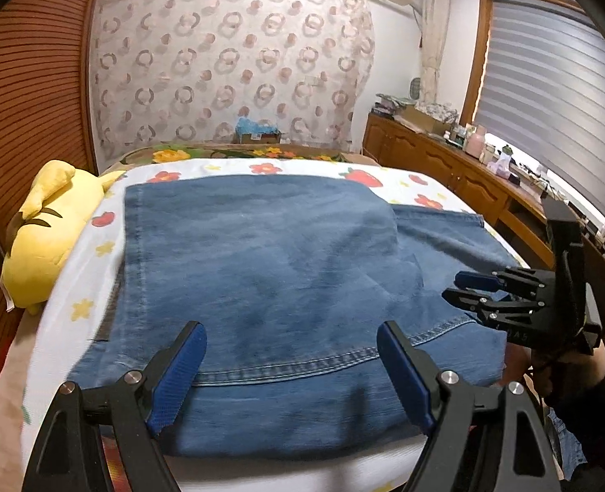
Compute the depth of the spot at pixel (x=411, y=430) in camera coordinates. Answer in cm.
About 11.4 centimetres

Report the depth value at the spot at pixel (x=384, y=61). Answer in cm.
About 178.4 centimetres

Do you think the spot at pixel (x=320, y=467) or the spot at pixel (x=117, y=229) is closer to the camera?
The spot at pixel (x=320, y=467)

